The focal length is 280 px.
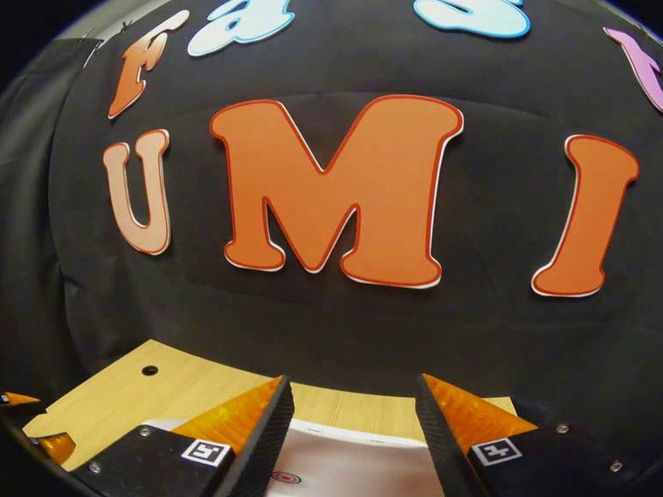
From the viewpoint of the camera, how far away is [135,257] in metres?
0.575

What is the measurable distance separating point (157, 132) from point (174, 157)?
0.266ft

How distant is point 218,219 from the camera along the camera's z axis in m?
0.432

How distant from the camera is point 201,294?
539mm

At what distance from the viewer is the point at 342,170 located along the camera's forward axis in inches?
13.38

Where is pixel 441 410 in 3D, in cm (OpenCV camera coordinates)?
(4.6, 7.9, 9.3)

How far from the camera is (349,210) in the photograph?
0.360m

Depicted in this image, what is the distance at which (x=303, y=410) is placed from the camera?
51.4 cm

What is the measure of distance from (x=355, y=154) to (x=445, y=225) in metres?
0.155

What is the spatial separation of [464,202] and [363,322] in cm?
27.0

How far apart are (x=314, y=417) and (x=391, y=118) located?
0.632m

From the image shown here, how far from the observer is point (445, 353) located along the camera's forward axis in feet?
1.433

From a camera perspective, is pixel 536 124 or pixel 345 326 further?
pixel 345 326

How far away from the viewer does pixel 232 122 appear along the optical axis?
1.152ft

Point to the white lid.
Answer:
(350, 484)

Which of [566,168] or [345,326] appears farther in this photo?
[345,326]

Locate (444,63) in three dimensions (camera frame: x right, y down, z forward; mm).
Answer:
(135, -271, 252)

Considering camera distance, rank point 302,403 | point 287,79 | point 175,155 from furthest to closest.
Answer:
point 302,403 > point 175,155 > point 287,79
